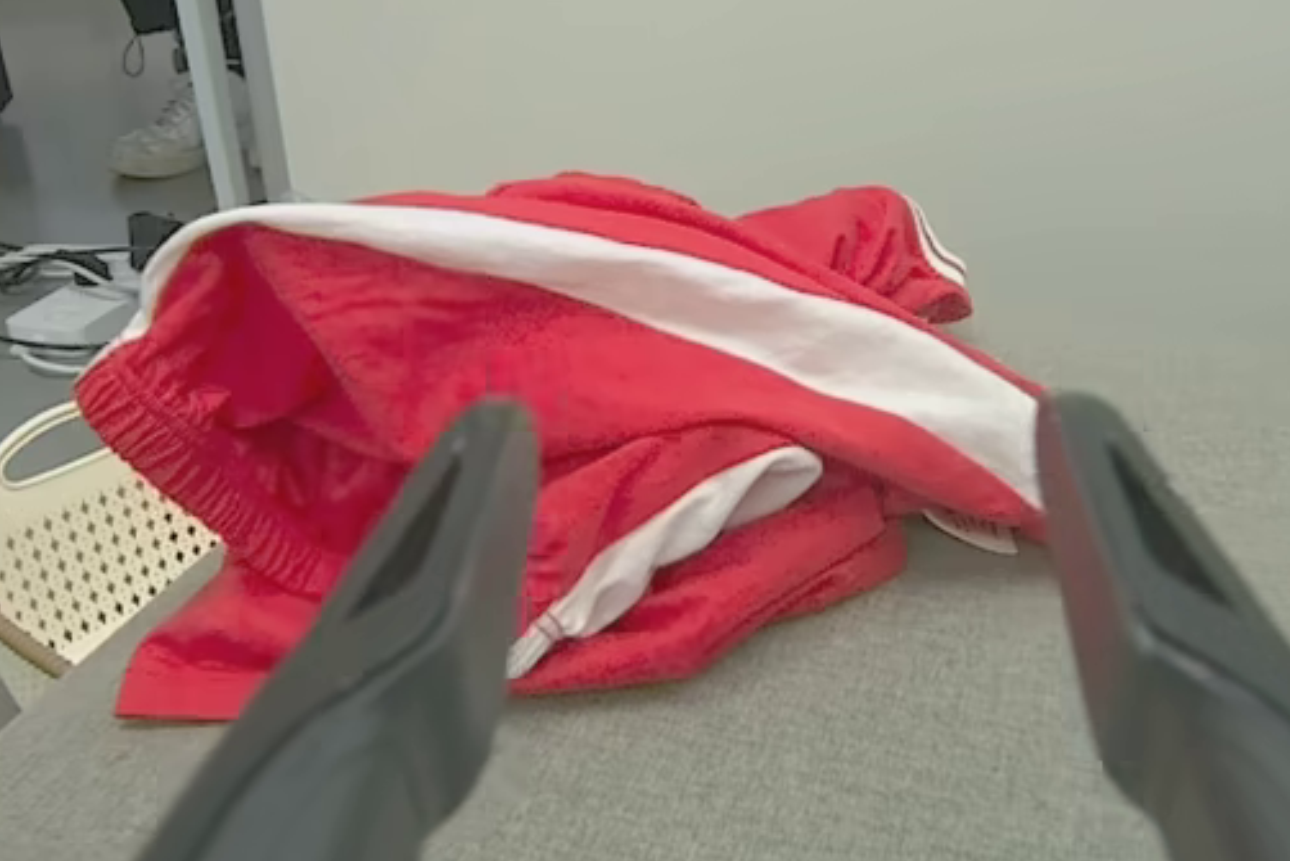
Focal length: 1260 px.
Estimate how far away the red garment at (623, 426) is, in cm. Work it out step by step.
Physical size ≈ 22.2 cm
Edge pixels: (145, 475), (1027, 385)
Size in the image = √((1027 - 145)² + (475 - 385)²) = 887 px
Depth = focal length × physical size / size in the image = 1260 × 22.2 / 887 = 31.5 cm
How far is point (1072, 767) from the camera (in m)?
0.281
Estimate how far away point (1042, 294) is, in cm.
86.2
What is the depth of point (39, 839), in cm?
27.6
